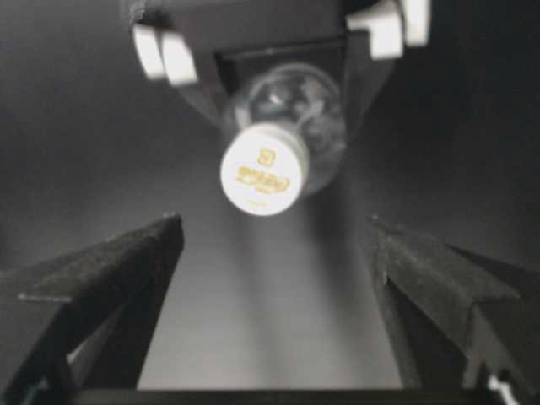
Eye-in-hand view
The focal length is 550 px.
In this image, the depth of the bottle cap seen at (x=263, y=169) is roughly 20.8 cm.
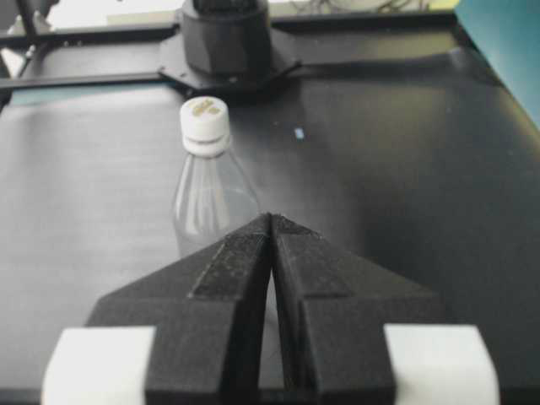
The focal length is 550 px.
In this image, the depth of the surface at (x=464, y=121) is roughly 71.7 cm.
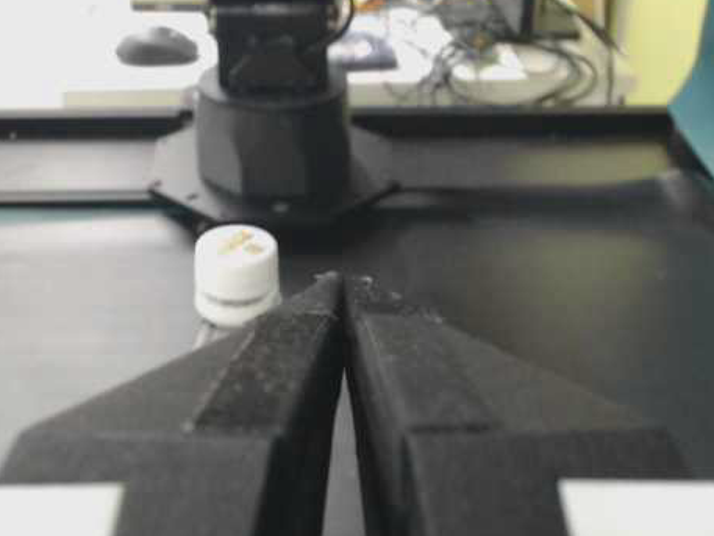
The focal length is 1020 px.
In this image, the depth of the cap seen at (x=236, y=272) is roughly 37.6 cm.
